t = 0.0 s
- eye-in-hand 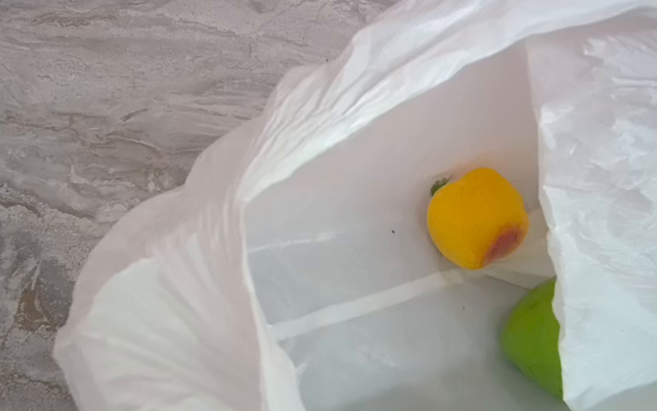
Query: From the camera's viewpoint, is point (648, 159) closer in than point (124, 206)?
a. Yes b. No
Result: a
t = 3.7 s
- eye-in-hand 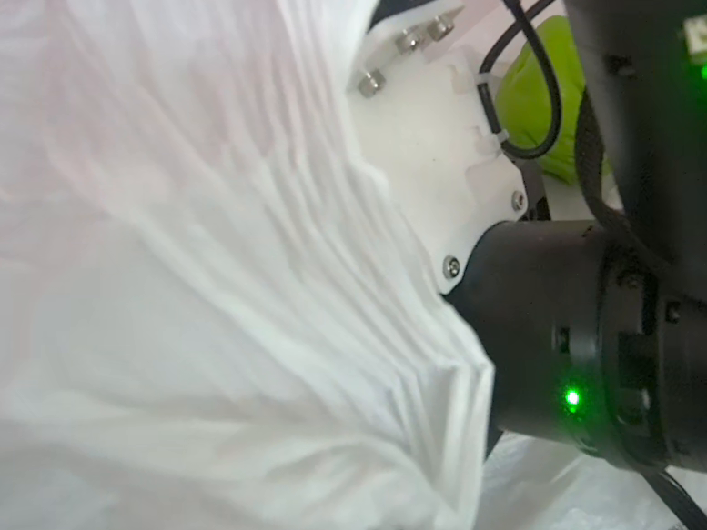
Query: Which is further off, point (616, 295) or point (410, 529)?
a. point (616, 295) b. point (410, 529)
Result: a
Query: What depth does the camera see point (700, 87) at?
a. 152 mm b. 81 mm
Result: b
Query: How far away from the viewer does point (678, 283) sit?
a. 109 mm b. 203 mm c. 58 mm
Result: a
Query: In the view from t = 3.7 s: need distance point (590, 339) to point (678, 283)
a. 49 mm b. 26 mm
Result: b
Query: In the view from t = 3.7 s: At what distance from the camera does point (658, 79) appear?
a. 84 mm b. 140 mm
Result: a
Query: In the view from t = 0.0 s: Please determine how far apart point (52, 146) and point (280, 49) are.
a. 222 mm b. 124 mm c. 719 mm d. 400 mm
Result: a
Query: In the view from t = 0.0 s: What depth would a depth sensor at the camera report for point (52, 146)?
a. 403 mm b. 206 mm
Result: a
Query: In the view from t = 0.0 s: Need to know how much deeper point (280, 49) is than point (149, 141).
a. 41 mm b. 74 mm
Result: b
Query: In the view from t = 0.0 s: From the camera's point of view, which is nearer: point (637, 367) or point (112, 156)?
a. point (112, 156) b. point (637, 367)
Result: b
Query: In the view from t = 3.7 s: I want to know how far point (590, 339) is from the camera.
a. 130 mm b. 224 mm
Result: a
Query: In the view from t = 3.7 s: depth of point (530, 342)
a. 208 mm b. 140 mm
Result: b
